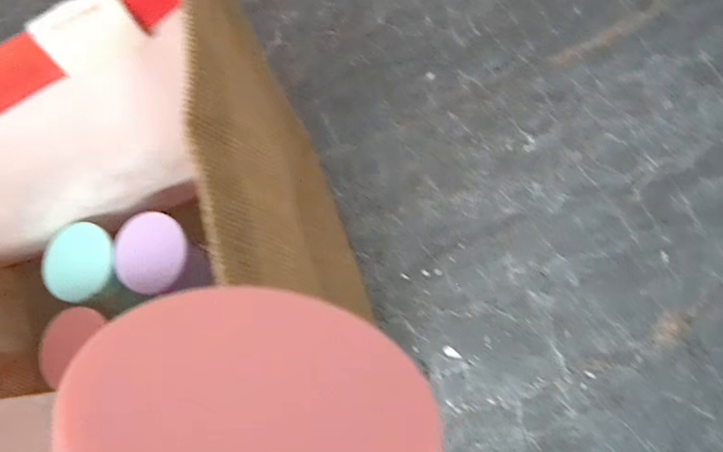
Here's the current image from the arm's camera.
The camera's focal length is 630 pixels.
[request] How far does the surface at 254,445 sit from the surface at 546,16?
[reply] About 455 mm
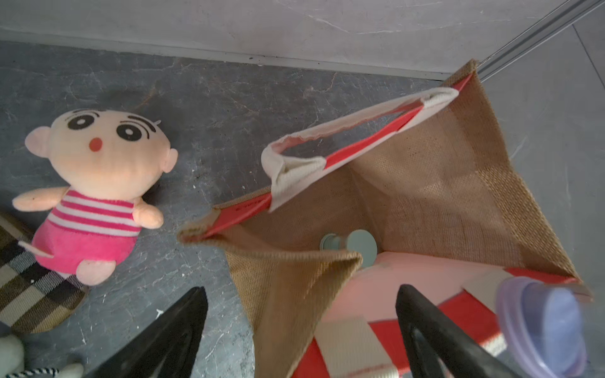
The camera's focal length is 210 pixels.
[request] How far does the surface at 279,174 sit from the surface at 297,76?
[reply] About 369 mm
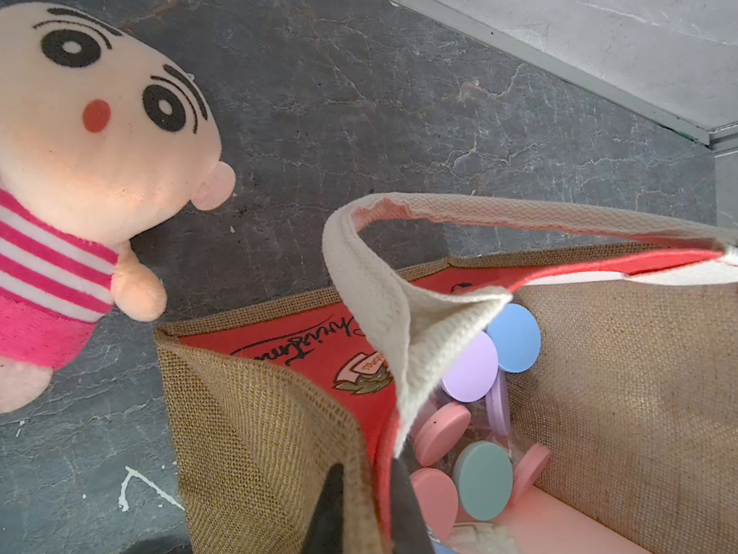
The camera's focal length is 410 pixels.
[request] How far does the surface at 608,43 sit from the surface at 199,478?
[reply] About 548 mm
